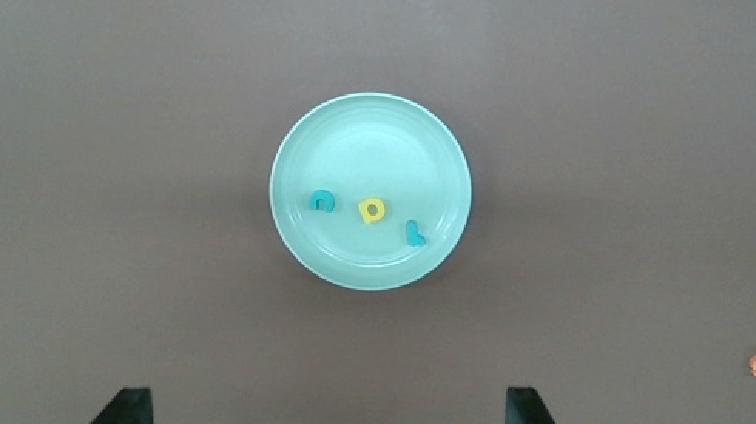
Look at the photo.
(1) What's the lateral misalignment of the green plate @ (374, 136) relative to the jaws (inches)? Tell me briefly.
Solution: Roughly 0.6 in to the right.
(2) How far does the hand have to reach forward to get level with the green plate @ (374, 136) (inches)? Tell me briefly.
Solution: 17.3 in or so.
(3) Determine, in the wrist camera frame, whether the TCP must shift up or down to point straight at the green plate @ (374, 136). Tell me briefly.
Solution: It has to go up to point at the green plate @ (374, 136).
